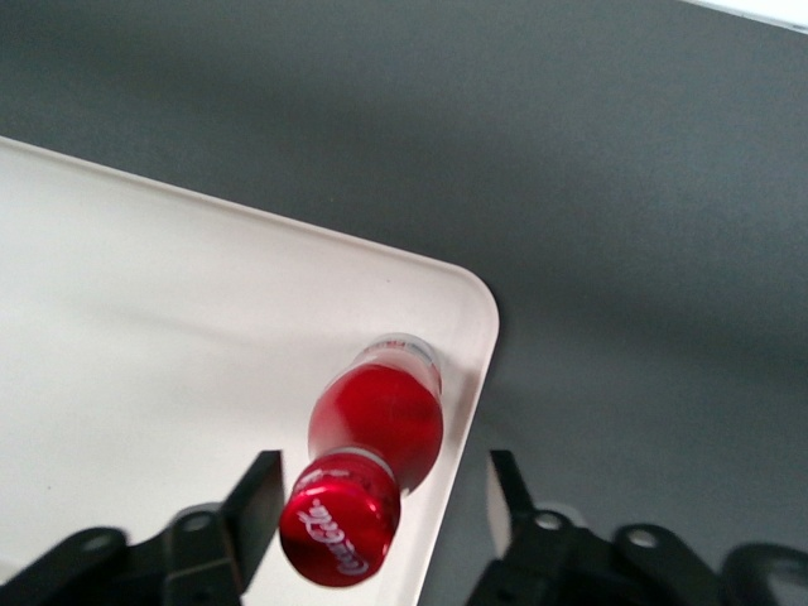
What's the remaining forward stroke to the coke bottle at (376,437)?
1.5 centimeters forward.
